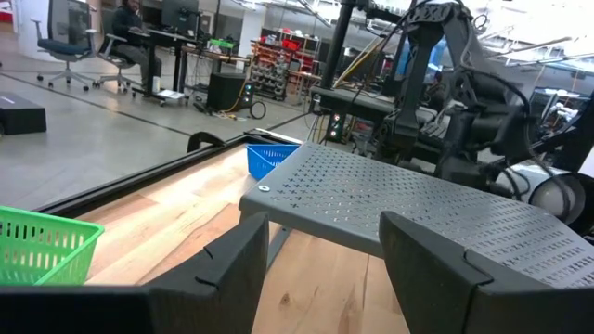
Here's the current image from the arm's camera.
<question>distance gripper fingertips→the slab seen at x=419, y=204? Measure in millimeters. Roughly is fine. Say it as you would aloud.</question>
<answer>two hundred four millimetres</answer>
